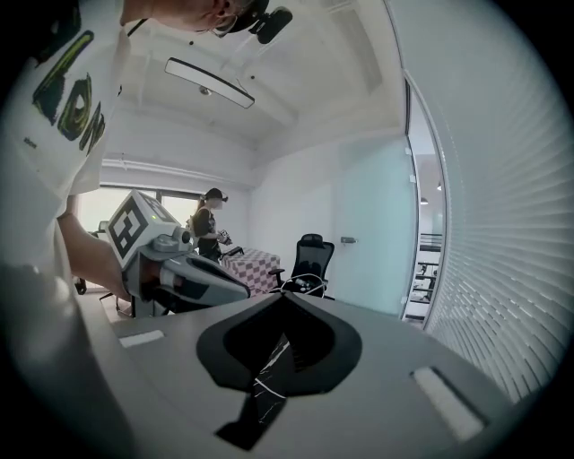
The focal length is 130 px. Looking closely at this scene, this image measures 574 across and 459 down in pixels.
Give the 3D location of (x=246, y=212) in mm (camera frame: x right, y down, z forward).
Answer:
(-963, -347, 3232)

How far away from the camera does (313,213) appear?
6.778 feet

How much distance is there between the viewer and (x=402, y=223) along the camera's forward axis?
4.234 feet

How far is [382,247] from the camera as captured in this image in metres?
1.44

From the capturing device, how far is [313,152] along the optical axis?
206.3 cm

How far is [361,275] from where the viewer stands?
62.27 inches

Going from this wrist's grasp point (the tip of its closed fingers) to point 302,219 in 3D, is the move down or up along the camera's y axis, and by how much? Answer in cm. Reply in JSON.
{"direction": "up", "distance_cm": 18.1}

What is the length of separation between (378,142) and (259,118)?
232.4 centimetres

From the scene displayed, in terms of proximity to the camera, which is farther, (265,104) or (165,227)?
(265,104)

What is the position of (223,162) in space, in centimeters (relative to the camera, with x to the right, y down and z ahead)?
(-133.4, -139.5, 261.6)

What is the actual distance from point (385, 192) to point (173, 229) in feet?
6.27

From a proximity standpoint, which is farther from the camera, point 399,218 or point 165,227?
point 399,218

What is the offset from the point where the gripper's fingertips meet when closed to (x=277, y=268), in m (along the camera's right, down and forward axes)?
(-0.101, 0.522, 1.709)

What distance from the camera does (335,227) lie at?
1827 mm

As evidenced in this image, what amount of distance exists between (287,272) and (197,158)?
2828 mm

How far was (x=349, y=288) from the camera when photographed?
167.6 centimetres

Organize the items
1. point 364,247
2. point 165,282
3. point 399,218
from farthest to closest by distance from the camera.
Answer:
point 364,247 > point 399,218 > point 165,282

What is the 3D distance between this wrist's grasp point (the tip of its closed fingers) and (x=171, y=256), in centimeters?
13.3

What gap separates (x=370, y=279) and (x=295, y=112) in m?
3.24

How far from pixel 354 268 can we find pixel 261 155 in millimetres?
3019

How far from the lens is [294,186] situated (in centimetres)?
231.3

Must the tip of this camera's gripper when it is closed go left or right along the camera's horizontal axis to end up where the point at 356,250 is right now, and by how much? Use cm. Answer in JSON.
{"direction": "right", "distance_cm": 94.1}

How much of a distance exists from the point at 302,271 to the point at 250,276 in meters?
0.68

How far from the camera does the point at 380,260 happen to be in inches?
56.75

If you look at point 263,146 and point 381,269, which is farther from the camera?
point 263,146

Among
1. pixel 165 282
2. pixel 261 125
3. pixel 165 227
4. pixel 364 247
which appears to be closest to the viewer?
pixel 165 282

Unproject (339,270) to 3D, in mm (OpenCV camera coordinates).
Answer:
(763, 612, 1780)
